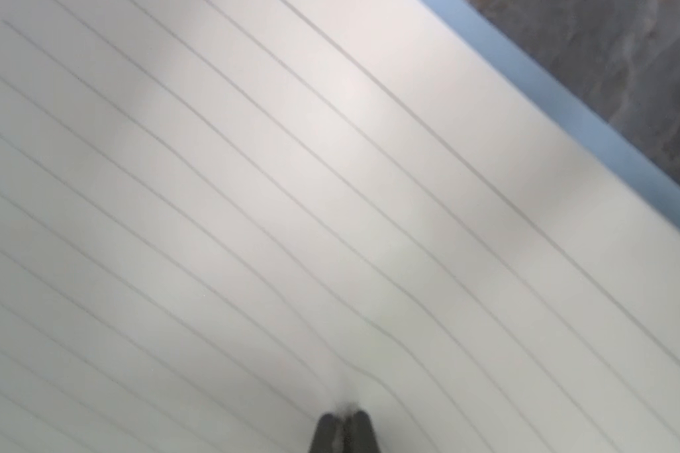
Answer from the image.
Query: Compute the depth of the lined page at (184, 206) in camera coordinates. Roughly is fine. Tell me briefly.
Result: Around 4 in.
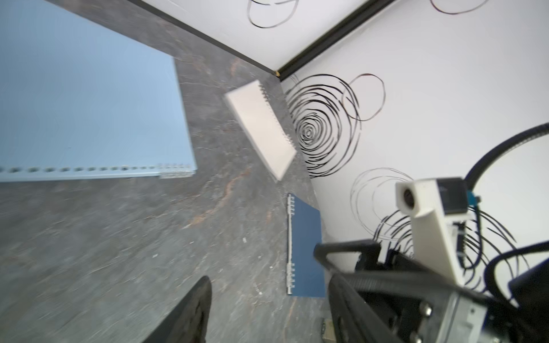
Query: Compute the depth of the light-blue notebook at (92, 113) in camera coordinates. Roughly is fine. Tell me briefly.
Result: Around 8 in.
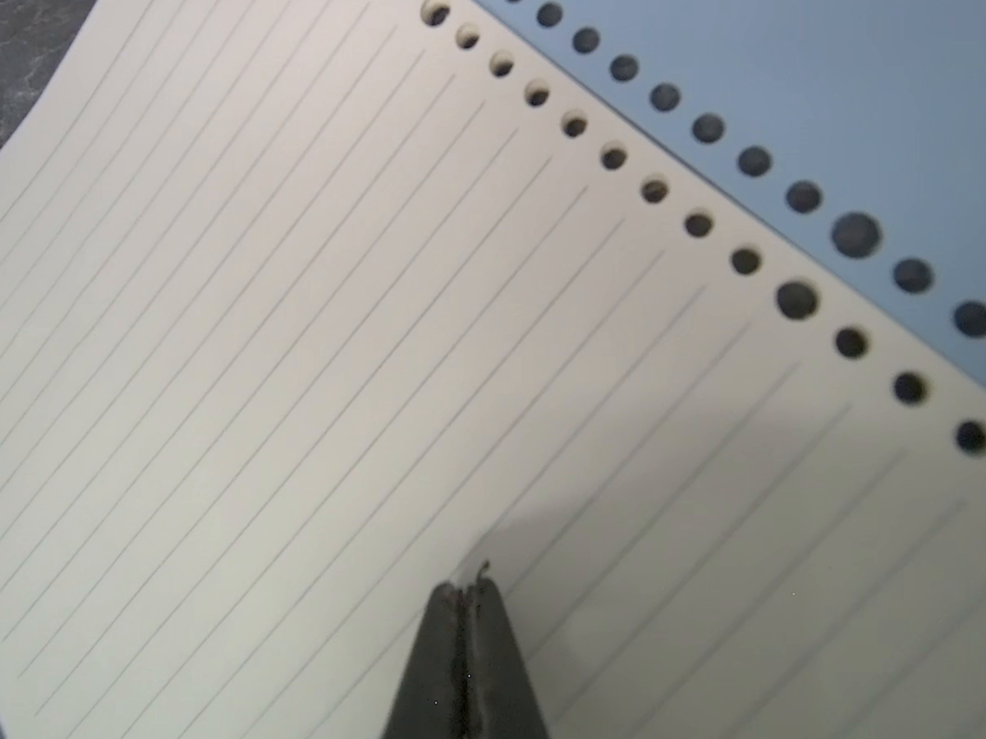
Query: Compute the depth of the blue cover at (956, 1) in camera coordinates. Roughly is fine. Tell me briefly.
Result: Around 3 in.
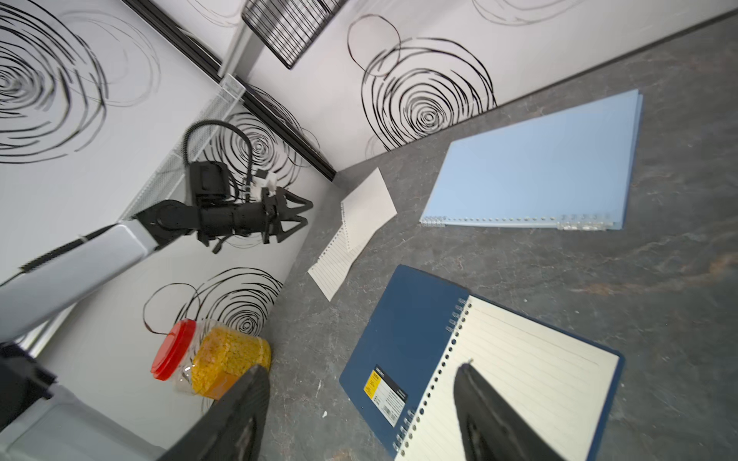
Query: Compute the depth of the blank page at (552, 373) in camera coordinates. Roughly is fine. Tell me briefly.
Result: Around 10 in.
